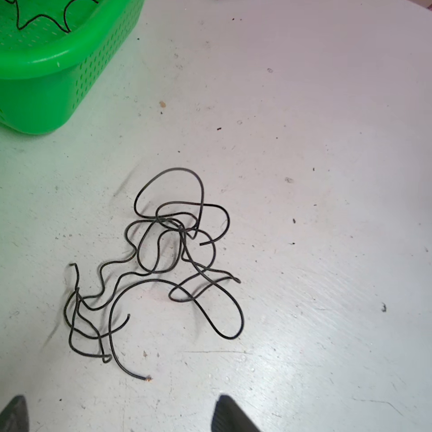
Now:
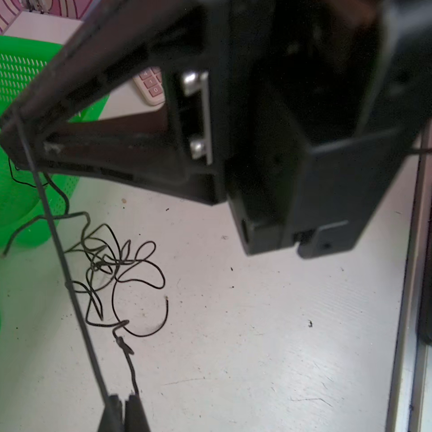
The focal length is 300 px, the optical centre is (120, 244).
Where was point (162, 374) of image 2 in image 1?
[188, 337]
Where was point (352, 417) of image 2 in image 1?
[425, 431]
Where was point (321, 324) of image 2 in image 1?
[397, 310]
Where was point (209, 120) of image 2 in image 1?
moved
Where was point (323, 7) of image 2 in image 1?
moved
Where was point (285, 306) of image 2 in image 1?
[356, 280]
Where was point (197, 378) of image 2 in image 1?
[235, 351]
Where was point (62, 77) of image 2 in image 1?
moved
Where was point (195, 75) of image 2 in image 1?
moved
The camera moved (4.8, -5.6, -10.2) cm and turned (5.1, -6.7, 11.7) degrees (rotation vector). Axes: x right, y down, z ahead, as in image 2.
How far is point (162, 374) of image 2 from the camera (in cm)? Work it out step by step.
In image 1: (188, 337)
Lens distortion: small, but non-square pixels can throw off triangulation
Depth by eye ≈ 31.4 cm
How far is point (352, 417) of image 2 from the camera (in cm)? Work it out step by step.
In image 1: (425, 431)
Lens distortion: small, but non-square pixels can throw off triangulation
Depth by eye ≈ 27.9 cm
